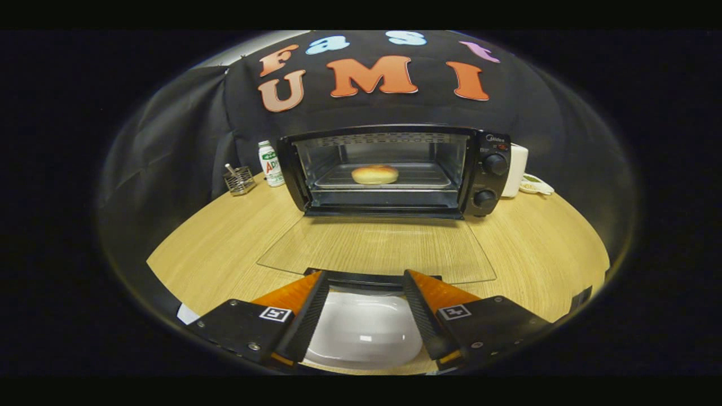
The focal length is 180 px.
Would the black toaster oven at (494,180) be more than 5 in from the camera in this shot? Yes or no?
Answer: Yes
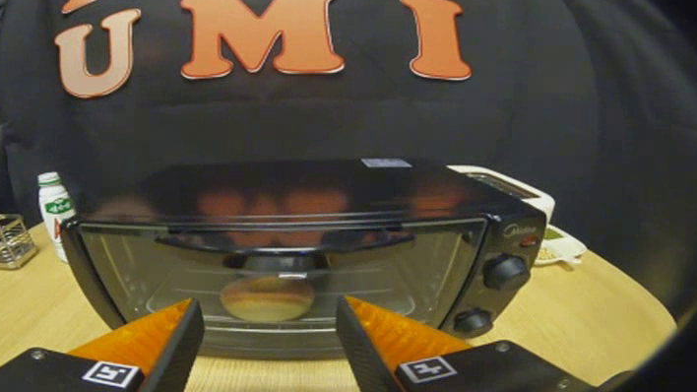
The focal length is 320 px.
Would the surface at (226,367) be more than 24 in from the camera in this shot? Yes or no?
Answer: No
